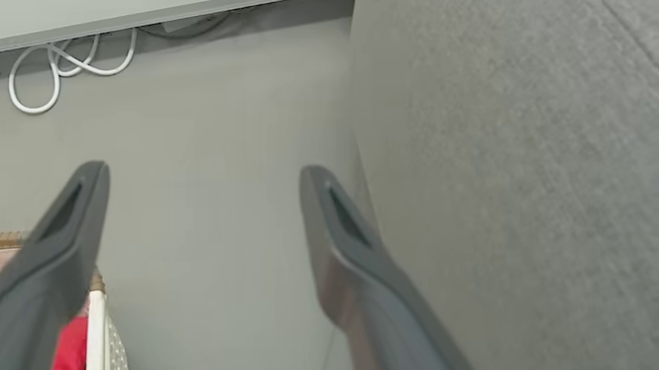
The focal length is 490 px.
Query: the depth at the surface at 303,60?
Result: Close to 66.5 cm.
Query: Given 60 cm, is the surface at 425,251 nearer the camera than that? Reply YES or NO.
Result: YES
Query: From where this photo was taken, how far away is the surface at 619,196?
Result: Around 15.2 cm.
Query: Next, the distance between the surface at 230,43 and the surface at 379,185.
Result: I get 43.2 cm.
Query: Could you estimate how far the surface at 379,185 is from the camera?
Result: That's 35.3 cm.
